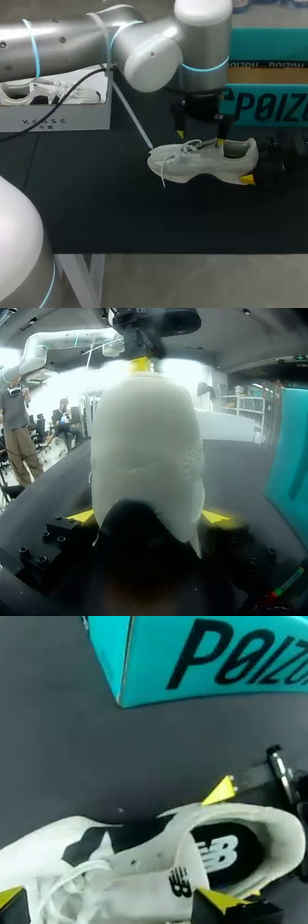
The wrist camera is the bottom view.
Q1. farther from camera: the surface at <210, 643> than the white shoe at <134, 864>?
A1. yep

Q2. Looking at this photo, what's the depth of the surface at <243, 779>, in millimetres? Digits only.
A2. 221

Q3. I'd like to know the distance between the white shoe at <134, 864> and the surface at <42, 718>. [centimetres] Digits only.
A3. 19.1

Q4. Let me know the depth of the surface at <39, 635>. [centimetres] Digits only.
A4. 27.0

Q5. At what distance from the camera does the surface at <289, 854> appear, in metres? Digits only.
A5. 0.141

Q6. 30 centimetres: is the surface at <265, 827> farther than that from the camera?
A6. nope

